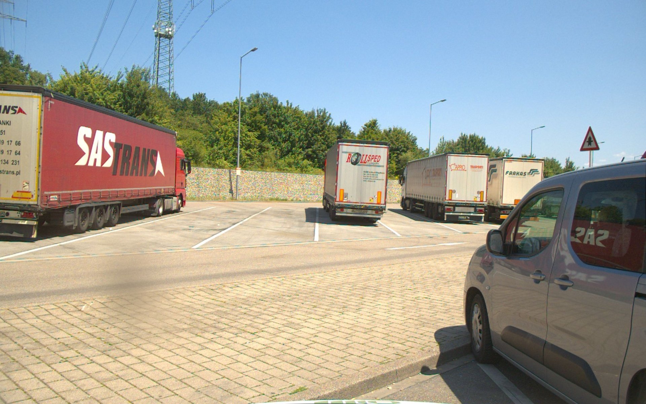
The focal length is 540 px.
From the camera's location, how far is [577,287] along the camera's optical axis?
3.52 m

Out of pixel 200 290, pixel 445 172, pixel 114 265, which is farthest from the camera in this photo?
pixel 445 172

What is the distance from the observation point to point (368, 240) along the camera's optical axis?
1948cm

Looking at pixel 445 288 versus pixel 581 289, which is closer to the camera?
pixel 581 289

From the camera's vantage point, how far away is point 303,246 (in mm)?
16758

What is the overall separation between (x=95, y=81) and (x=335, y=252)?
36095 mm

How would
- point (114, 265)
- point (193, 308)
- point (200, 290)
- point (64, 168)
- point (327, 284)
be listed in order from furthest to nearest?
point (64, 168)
point (114, 265)
point (327, 284)
point (200, 290)
point (193, 308)

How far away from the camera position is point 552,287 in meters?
3.71

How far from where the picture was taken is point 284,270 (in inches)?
424

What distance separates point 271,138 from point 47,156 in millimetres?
41557

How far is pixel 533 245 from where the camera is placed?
4.59 meters

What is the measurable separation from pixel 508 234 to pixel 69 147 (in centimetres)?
1477

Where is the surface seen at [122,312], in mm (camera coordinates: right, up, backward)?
(-2389, -1263, -6313)

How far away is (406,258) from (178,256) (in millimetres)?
5633

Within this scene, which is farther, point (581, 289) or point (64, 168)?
point (64, 168)

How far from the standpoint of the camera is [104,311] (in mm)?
6252

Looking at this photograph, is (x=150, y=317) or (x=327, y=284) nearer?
(x=150, y=317)

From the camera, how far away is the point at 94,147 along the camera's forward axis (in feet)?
59.0

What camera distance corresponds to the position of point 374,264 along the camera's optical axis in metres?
11.6

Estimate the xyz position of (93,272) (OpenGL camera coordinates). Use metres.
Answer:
(-4.39, -1.32, -10.17)

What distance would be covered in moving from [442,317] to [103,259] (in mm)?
8787

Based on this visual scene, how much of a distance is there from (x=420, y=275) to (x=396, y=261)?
9.73ft

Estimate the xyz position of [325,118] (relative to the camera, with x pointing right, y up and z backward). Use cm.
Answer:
(-29, 878, -6199)
